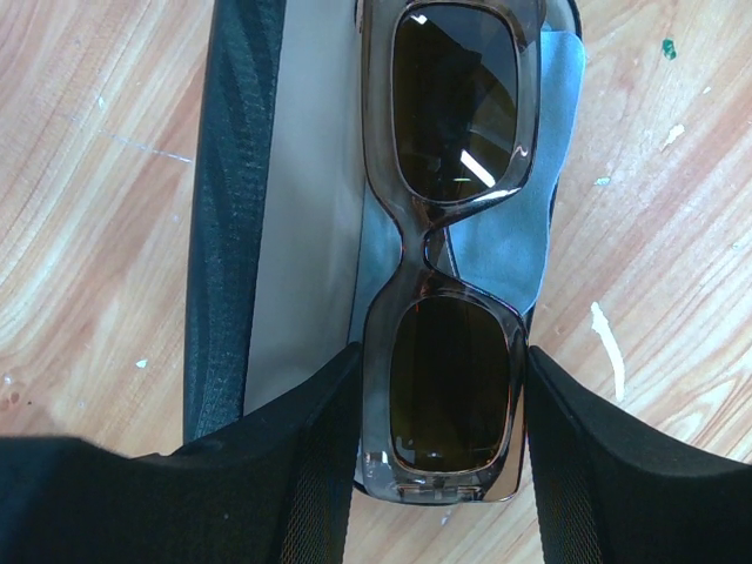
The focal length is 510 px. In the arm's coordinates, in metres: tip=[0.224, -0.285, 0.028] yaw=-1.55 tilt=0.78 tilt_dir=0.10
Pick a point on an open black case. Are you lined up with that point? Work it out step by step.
Open black case: at (226, 212)
Where the gripper would land if it went straight down: (443, 350)
Error right in the image: about -0.035 m
Error up in the image: about 0.036 m
Image right, in the arm's axes = (cos(yaw), sin(yaw)) = (cos(-1.55), sin(-1.55)) = (0.021, -1.000)
Image up, in the arm's axes = (-sin(yaw), cos(yaw)) = (1.000, 0.021)
Move = error right * image right + error up * image up = -0.035 * (0.021, -1.000) + 0.036 * (1.000, 0.021) = (0.035, 0.036) m
Goal = tip + move = (0.224, -0.285) + (0.035, 0.036) = (0.259, -0.249) m
Length of the move = sqrt(0.035^2 + 0.036^2) = 0.050 m
Lined up (within 0.02 m)? 0.050 >= 0.02, so no
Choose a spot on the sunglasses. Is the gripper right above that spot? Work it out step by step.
Sunglasses: at (455, 153)
Where the gripper would land if it went straight down: (443, 350)
Error right in the image: about 0.003 m
Error up in the image: about 0.054 m
Image right, in the arm's axes = (cos(yaw), sin(yaw)) = (cos(-1.55), sin(-1.55)) = (0.021, -1.000)
Image up, in the arm's axes = (-sin(yaw), cos(yaw)) = (1.000, 0.021)
Move = error right * image right + error up * image up = 0.003 * (0.021, -1.000) + 0.054 * (1.000, 0.021) = (0.054, -0.002) m
Goal = tip + move = (0.224, -0.285) + (0.054, -0.002) = (0.278, -0.287) m
Length of the move = sqrt(0.054^2 + (-0.002)^2) = 0.054 m
Lined up (within 0.02 m)? 0.054 >= 0.02, so no
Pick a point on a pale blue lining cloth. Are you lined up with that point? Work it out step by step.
Pale blue lining cloth: at (503, 235)
Where the gripper would land if it went straight down: (443, 350)
Error right in the image: about 0.016 m
Error up in the image: about 0.034 m
Image right, in the arm's axes = (cos(yaw), sin(yaw)) = (cos(-1.55), sin(-1.55)) = (0.021, -1.000)
Image up, in the arm's axes = (-sin(yaw), cos(yaw)) = (1.000, 0.021)
Move = error right * image right + error up * image up = 0.016 * (0.021, -1.000) + 0.034 * (1.000, 0.021) = (0.034, -0.015) m
Goal = tip + move = (0.224, -0.285) + (0.034, -0.015) = (0.258, -0.300) m
Length of the move = sqrt(0.034^2 + (-0.015)^2) = 0.037 m
Lined up (within 0.02 m)? 0.037 >= 0.02, so no
